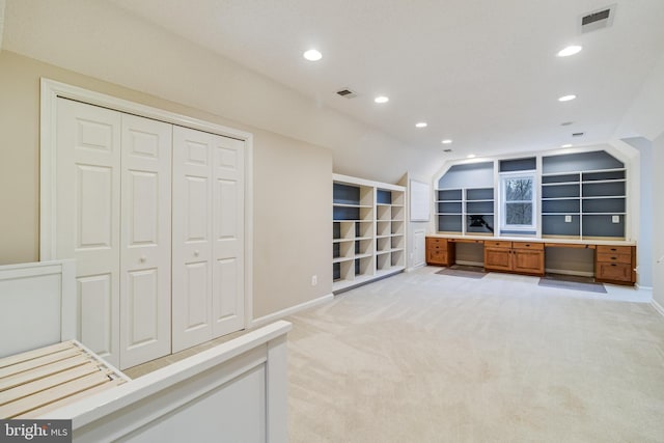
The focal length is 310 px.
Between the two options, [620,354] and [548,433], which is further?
[620,354]

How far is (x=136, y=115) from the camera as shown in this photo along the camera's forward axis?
2504 mm

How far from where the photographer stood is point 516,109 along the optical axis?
3.93 m

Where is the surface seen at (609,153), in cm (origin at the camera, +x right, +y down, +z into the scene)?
(524, -129, 577)

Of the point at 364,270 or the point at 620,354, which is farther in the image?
the point at 364,270

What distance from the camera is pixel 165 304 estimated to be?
106 inches

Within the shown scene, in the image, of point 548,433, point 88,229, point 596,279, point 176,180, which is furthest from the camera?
point 596,279

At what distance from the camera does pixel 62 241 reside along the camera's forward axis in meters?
2.15

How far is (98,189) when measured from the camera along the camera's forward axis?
7.57ft

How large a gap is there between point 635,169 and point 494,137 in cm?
251

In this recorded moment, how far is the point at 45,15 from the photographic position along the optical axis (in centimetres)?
181

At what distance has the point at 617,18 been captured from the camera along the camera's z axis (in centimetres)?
211

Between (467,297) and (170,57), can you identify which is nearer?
(170,57)

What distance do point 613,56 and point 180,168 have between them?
3.91 metres

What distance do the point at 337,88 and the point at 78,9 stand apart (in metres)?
2.15

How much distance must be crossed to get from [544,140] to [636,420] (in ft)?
16.1

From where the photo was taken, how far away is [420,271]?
6828 millimetres

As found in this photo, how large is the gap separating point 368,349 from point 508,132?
423 centimetres

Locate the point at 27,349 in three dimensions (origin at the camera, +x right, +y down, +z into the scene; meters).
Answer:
(-1.66, 0.70, 1.67)

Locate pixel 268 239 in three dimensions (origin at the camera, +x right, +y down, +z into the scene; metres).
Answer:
(-0.75, 0.21, 3.60)

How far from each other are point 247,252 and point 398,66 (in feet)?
7.89

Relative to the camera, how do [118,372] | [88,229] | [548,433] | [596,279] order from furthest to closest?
[596,279], [88,229], [548,433], [118,372]

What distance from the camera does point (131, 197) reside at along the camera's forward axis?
2484mm
